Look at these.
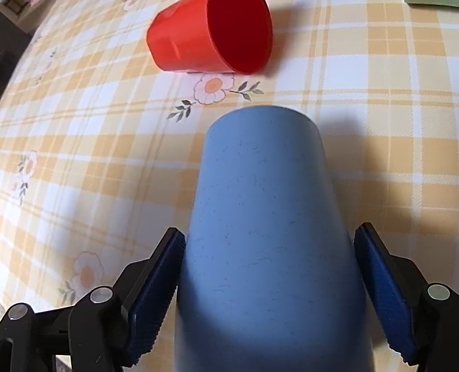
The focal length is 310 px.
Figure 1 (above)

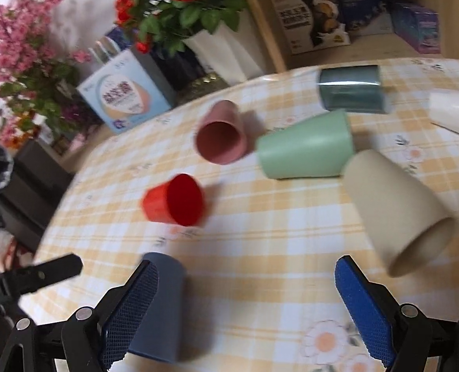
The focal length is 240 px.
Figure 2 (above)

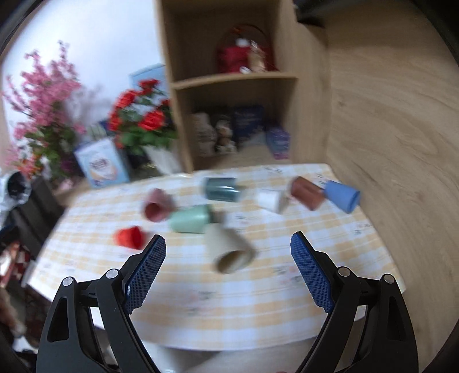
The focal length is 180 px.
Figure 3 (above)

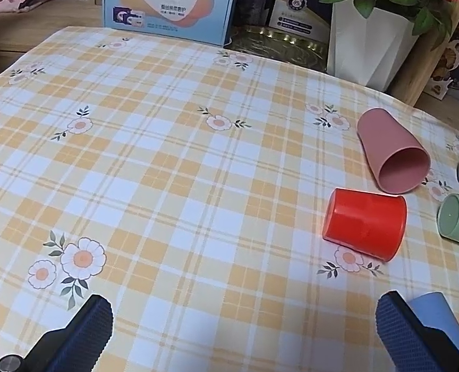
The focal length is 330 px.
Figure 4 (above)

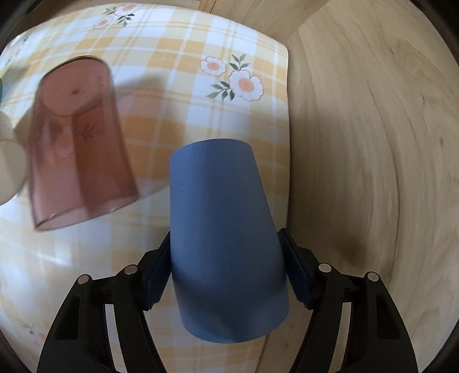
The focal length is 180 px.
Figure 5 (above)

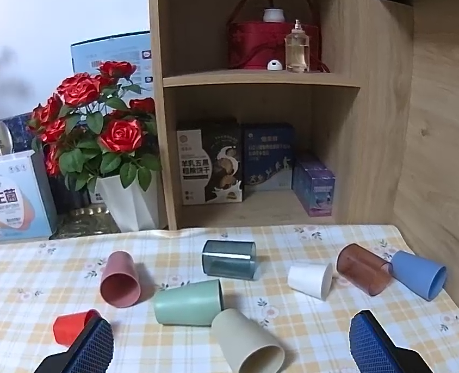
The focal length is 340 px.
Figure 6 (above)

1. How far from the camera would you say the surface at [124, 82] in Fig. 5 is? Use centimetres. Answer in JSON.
{"estimate_cm": 11.3}
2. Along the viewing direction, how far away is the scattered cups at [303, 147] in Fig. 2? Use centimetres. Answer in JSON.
{"estimate_cm": 23.9}
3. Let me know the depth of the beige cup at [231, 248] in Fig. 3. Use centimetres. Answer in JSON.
{"estimate_cm": 32.2}
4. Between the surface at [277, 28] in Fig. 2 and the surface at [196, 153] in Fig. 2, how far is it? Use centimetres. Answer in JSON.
{"estimate_cm": 35.7}
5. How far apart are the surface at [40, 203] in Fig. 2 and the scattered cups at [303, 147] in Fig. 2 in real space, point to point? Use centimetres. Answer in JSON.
{"estimate_cm": 94.3}
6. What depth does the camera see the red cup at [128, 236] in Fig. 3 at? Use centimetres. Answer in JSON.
{"estimate_cm": 38.8}
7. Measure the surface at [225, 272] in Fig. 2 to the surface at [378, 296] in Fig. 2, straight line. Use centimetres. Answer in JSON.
{"estimate_cm": 19.0}
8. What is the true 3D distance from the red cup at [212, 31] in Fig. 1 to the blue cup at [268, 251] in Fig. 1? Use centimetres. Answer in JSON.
{"estimate_cm": 12.1}
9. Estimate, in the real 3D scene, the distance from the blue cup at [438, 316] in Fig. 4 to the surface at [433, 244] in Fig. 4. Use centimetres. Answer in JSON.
{"estimate_cm": 14.4}
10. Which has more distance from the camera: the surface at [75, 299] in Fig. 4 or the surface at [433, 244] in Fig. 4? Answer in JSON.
{"estimate": "surface at [433, 244] in Fig. 4"}
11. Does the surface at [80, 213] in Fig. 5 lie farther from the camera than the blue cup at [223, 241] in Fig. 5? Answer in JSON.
{"estimate": true}
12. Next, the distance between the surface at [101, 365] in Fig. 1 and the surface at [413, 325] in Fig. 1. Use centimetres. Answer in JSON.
{"estimate_cm": 7.3}
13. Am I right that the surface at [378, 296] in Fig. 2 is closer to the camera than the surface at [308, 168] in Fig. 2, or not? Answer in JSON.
{"estimate": true}
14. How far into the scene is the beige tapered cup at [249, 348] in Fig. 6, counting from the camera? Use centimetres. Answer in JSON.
{"estimate_cm": 38.3}
